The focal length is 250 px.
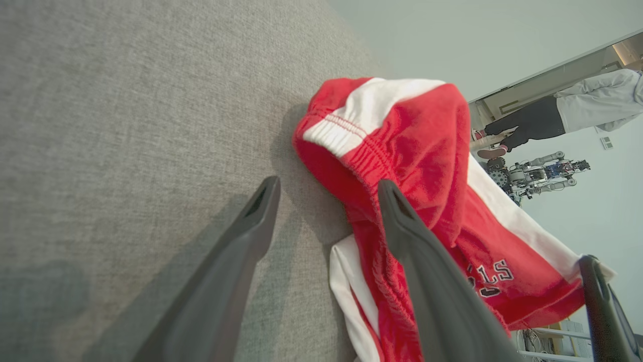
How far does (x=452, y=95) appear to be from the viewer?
0.391ft

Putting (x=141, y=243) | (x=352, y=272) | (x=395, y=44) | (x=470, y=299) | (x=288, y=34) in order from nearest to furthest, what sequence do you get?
1. (x=470, y=299)
2. (x=141, y=243)
3. (x=352, y=272)
4. (x=288, y=34)
5. (x=395, y=44)

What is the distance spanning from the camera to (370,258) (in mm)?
129

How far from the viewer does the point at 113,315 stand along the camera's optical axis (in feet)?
0.224

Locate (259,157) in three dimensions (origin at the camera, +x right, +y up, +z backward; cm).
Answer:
(-3.0, 0.8, -11.9)

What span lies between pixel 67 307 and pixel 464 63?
1.032 metres

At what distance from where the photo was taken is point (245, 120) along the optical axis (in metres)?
0.119

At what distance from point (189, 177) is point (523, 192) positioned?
10.593 ft

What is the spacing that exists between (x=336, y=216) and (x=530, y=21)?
0.916 meters

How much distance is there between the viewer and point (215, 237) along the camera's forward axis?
9.5 centimetres

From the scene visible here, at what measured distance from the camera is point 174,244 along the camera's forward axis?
8.4cm

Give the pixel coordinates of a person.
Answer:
(577, 106)

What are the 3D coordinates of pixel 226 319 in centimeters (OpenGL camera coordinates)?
(-2.3, -3.5, -5.9)

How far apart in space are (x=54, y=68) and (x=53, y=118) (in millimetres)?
17

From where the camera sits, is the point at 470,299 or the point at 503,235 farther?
the point at 503,235

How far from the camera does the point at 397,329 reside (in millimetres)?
122

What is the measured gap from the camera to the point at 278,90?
0.142m

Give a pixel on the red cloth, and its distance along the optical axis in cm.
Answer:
(417, 136), 10.8 cm

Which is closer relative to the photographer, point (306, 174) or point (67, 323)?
point (67, 323)
